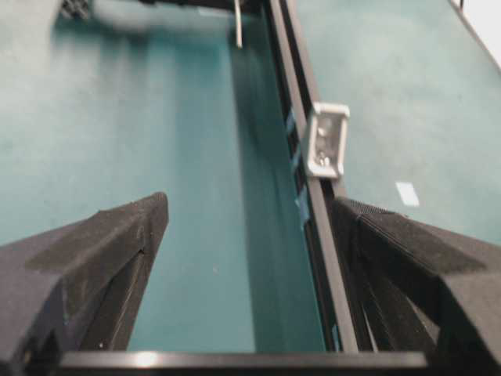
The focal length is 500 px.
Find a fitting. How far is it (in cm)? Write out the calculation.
Pixel: (326, 141)
Opposite edges: (320, 176), (328, 104)
Apparent span = sqrt((328 - 320)**2 + (176 - 104)**2) = 72 px
True span ~ 3.8 cm
Depth = focal length * true span / apparent span = 500 * 3.8 / 72 = 26.4 cm
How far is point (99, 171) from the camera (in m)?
0.285
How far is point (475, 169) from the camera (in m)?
0.336
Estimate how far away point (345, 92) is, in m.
0.374
